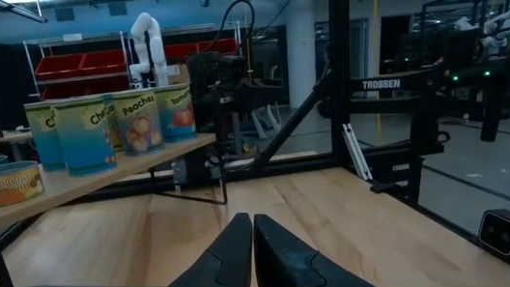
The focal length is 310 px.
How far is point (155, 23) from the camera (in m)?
2.610
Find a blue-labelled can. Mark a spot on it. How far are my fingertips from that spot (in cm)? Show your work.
Where the fingertips would meet: at (258, 232), depth: about 11.0 cm
Blue-labelled can: at (82, 120), depth: about 39.8 cm
Forward = object depth - fingertip depth = 39.8 - 11.0 = 28.8 cm
Right of the fingertips: about -19.7 cm
Down from the fingertips: about -9.2 cm
Straight-line distance = sqrt(forward^2 + right^2 + down^2) = sqrt(28.8^2 + (-19.7)^2 + (-9.2)^2) = 36.1 cm
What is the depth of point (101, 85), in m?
3.492
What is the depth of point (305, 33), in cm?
451.2
